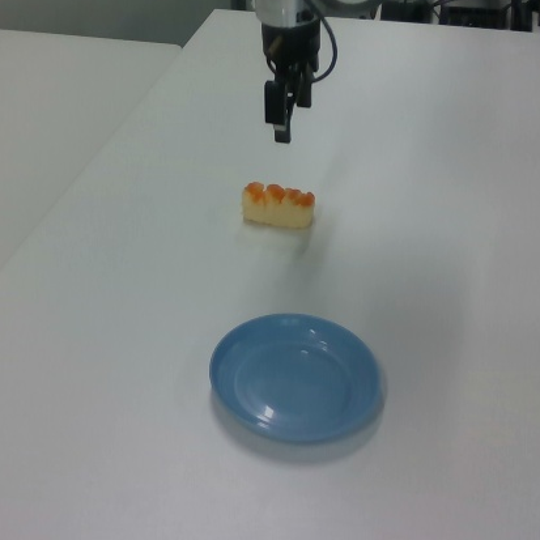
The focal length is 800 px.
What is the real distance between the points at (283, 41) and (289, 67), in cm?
3.9
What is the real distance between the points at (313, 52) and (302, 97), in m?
0.13
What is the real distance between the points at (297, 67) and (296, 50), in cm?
4.6
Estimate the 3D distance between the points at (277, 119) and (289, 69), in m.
0.07
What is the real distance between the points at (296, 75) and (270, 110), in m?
0.06
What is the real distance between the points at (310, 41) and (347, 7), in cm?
14.5
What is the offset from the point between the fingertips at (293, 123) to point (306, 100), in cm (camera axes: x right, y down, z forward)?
2.2, -3.6, 1.8
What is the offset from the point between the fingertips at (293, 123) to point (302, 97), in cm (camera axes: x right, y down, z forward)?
1.6, -4.0, 1.9
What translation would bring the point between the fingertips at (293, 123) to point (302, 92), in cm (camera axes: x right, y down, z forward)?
1.5, -4.7, 1.3
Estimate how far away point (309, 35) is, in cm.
100.7
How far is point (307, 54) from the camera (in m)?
1.02
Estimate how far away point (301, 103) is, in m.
1.16
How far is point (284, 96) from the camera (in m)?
1.03
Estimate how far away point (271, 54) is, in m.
1.03
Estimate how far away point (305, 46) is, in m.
1.01
